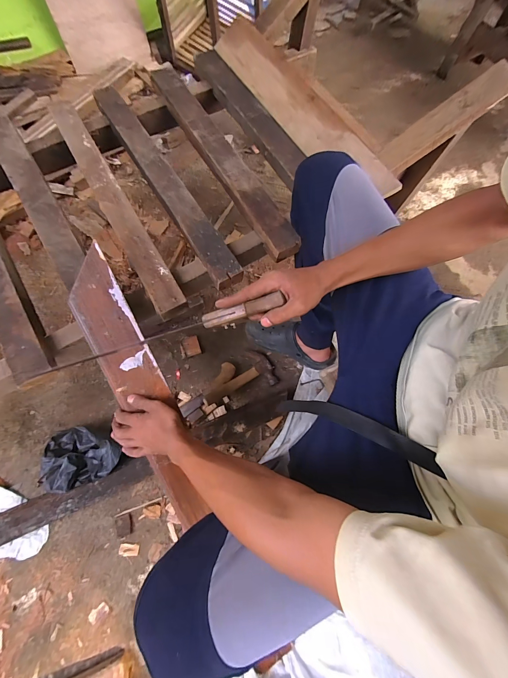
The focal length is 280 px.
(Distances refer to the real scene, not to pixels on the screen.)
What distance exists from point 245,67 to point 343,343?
29.85 inches

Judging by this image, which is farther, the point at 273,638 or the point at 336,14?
the point at 336,14

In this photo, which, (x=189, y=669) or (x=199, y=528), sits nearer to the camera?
(x=189, y=669)

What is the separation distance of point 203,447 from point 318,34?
213.3 centimetres

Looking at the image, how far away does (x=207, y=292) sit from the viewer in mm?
859

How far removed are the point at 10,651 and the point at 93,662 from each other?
0.179 meters

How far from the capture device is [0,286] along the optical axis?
53.0cm

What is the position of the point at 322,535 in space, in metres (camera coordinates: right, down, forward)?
(0.054, 0.154, 0.221)

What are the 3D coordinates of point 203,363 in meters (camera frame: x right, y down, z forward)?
(-0.149, 0.073, 0.837)

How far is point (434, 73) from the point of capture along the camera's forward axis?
4.716ft

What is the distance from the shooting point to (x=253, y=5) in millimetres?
1152

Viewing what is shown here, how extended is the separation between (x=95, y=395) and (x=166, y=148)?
2.978 ft

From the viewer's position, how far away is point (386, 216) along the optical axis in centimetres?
45.6

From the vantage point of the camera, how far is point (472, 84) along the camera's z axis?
57.3cm

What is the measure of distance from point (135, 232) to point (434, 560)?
0.641 m

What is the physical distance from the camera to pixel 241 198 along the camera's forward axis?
618 mm

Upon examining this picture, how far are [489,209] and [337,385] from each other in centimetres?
29.9

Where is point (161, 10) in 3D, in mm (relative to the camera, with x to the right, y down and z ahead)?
(-345, -1223, 1050)

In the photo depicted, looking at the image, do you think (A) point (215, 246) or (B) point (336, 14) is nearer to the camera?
(A) point (215, 246)

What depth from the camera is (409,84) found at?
140.2cm

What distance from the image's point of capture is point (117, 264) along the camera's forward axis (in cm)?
91.9

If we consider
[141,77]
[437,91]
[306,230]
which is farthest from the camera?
[437,91]

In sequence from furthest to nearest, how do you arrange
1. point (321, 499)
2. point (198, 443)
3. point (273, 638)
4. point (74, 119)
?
1. point (74, 119)
2. point (198, 443)
3. point (273, 638)
4. point (321, 499)
